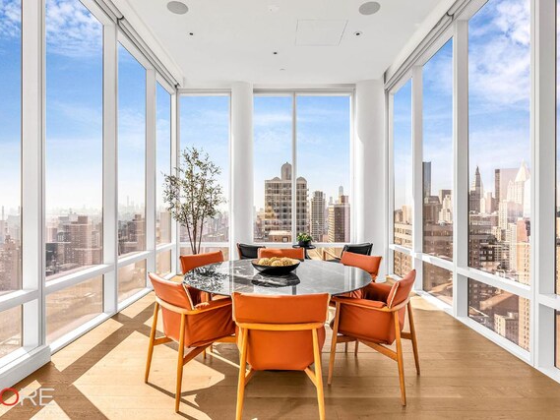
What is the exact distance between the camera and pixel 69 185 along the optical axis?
353 centimetres

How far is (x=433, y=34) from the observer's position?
14.4ft

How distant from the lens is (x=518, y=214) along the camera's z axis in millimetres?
3093

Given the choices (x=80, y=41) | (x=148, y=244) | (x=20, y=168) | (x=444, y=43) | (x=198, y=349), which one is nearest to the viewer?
(x=198, y=349)

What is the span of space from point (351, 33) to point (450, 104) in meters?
1.70

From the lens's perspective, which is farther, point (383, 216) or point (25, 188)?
point (383, 216)

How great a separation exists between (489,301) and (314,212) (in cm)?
357

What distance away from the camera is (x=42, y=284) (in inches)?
113

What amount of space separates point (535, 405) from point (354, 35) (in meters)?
4.62

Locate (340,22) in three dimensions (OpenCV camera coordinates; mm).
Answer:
(803, -2513, 4263)

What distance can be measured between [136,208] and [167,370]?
300cm

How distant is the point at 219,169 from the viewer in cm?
641

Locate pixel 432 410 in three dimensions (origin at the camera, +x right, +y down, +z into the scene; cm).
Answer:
(106, 140, 222)

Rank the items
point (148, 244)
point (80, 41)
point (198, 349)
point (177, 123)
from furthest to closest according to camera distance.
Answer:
point (177, 123)
point (148, 244)
point (80, 41)
point (198, 349)

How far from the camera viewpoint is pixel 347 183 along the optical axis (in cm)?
657

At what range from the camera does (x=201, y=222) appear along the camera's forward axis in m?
5.92

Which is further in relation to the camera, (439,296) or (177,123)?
(177,123)

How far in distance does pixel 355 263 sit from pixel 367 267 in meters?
0.20

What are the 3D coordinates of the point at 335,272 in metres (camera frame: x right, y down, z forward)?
(0.51, 0.59, 2.97)

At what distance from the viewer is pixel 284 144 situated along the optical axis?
656 cm

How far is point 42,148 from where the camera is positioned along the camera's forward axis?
2911 millimetres

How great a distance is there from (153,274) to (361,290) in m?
1.81

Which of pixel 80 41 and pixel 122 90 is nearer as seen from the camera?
pixel 80 41
